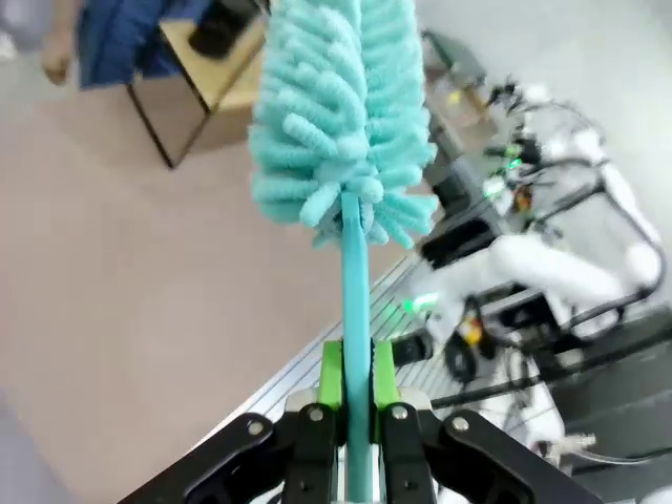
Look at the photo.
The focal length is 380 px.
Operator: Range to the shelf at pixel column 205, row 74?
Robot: In this image, the depth of the shelf at pixel column 205, row 74 is roughly 0.507 metres.
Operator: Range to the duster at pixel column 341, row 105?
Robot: In this image, the depth of the duster at pixel column 341, row 105 is roughly 0.131 metres.
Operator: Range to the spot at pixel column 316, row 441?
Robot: In this image, the depth of the spot at pixel column 316, row 441 is roughly 0.093 metres.
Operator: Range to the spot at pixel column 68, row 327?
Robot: In this image, the depth of the spot at pixel column 68, row 327 is roughly 0.403 metres.
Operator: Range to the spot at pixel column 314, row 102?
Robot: In this image, the depth of the spot at pixel column 314, row 102 is roughly 0.135 metres.
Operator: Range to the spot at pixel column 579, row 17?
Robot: In this image, the depth of the spot at pixel column 579, row 17 is roughly 2.361 metres.
